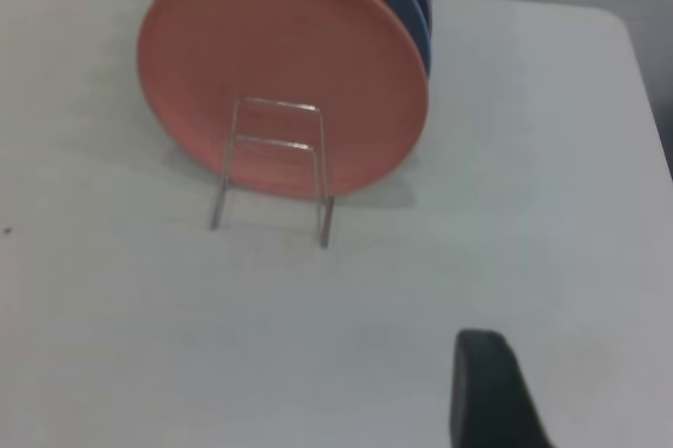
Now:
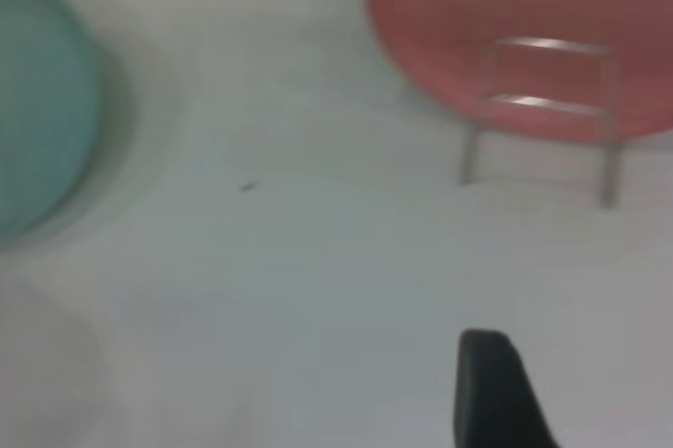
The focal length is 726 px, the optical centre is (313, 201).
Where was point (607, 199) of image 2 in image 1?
[324, 242]
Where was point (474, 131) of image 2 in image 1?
[223, 187]
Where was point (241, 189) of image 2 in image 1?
[4, 229]
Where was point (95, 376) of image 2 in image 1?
out of view
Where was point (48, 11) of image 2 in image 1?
out of view
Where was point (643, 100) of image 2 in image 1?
[348, 163]
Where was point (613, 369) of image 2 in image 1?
[326, 368]
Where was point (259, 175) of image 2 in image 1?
[23, 217]
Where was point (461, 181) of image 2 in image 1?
[211, 226]
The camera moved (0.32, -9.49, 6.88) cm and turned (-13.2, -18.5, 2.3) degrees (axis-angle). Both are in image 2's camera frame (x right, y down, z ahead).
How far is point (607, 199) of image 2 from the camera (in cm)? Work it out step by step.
Same point in image 1: (324, 242)
Lens distortion: small
With the camera's turn undone = (324, 242) rotated by (13.2, 18.5, -2.3) degrees = (569, 64)
Disparity in y = 64 − 199 = -135 px
Pixels from centre = 64 − 201 = -137 px
Depth = (focal length × move down − pixels from centre × move ahead) ÷ disparity = (726 × (-9.49) − (-137) × 6.88) ÷ (-135) = (-6889.74 − (-942.56)) ÷ (-135) = -5947.18 ÷ (-135) = 44.1 cm
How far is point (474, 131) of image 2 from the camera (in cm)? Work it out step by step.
Same point in image 1: (223, 187)
Lens distortion: small
With the camera's turn undone = (223, 187) rotated by (13.2, 18.5, -2.3) degrees = (458, 12)
Disparity in y = 12 − 131 = -119 px
Pixels from centre = 12 − 201 = -189 px
Depth = (focal length × move down − pixels from centre × move ahead) ÷ disparity = (726 × (-9.49) − (-189) × 6.88) ÷ (-119) = (-6889.74 − (-1300.32)) ÷ (-119) = -5589.42 ÷ (-119) = 47.0 cm
